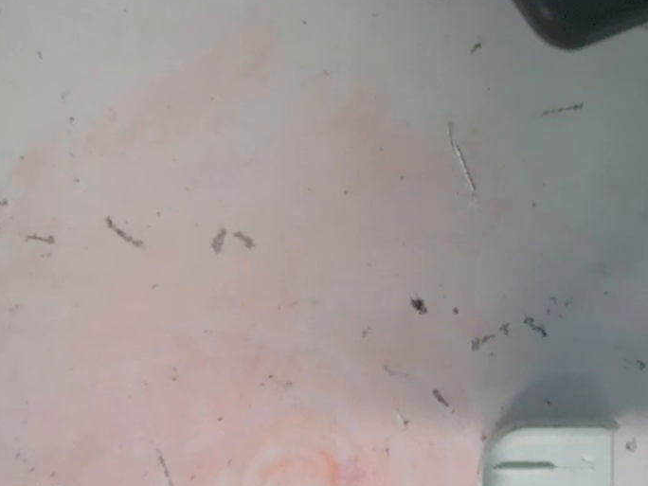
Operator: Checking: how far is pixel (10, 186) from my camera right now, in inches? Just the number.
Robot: 6.7
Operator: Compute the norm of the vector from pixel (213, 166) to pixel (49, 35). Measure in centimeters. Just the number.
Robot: 4.7
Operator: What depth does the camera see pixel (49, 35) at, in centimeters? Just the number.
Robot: 17.0
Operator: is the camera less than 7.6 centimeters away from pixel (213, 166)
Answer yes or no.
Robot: No
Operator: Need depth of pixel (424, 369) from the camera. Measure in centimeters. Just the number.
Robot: 14.3
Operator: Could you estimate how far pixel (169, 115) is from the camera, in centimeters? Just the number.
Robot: 16.2
